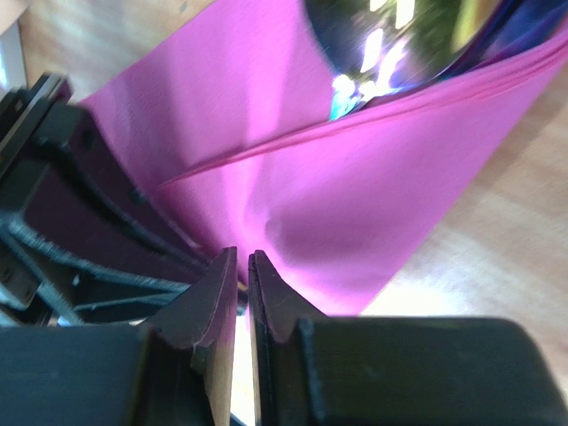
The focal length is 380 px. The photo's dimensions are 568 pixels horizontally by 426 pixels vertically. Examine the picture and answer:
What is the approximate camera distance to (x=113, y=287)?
15.9 cm

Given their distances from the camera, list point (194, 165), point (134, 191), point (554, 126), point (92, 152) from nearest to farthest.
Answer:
1. point (554, 126)
2. point (92, 152)
3. point (134, 191)
4. point (194, 165)

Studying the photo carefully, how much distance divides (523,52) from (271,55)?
66mm

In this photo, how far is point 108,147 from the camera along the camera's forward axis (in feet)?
0.444

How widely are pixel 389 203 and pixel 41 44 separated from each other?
0.194 meters

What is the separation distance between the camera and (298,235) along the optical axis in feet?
0.493

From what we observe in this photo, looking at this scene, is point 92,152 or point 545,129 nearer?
point 545,129

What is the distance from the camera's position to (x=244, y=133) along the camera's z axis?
0.474 feet

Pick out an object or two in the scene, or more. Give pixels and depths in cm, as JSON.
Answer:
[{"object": "napkin", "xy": [331, 204], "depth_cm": 13.5}, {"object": "shiny rounded utensil", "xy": [403, 44], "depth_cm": 9.8}]

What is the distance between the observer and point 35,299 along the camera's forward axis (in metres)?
0.152

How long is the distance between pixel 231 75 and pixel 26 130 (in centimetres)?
7.0

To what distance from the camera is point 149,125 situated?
172 mm

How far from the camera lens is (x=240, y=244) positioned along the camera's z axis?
17.0 cm

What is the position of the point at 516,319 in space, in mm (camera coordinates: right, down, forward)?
(71, 33, 126)

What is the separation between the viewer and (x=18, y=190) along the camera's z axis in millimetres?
101

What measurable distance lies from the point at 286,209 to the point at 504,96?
3.07 inches

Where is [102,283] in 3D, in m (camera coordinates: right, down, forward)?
(-0.080, 0.031, 0.159)

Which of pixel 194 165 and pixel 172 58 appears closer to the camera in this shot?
pixel 172 58
